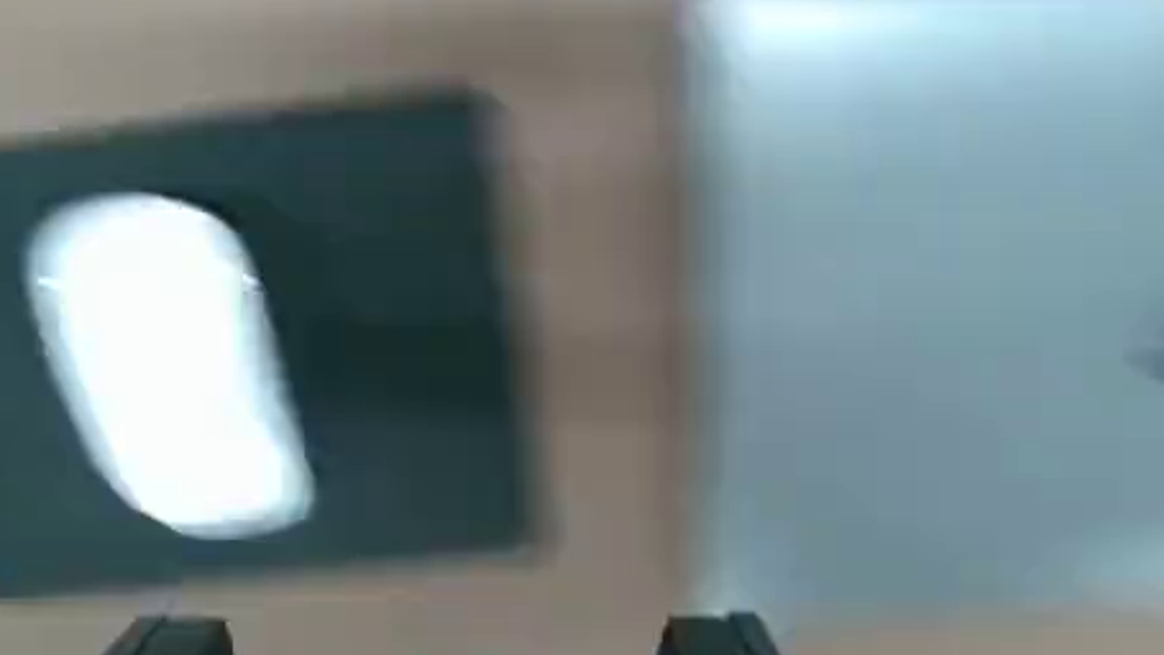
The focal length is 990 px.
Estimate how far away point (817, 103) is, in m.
0.281
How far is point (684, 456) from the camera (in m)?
0.329
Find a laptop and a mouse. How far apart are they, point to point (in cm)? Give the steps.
Laptop: at (996, 264), depth ≈ 29.7 cm
Mouse: at (175, 359), depth ≈ 29.9 cm
Offset across the image ≈ 24.9 cm
Depth offset = 29.9 - 29.7 = 0.2 cm
Distance = √(offset across the image² + depth offset²) = √(24.9² + 0.2²) = 24.9 cm
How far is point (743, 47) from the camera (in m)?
0.275
